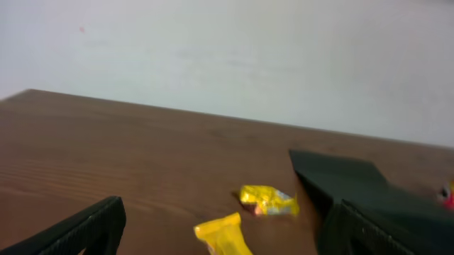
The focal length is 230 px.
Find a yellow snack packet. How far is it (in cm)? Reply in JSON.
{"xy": [272, 202], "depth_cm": 35.0}
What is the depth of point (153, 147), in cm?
46.9
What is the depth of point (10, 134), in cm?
44.2
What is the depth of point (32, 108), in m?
0.541
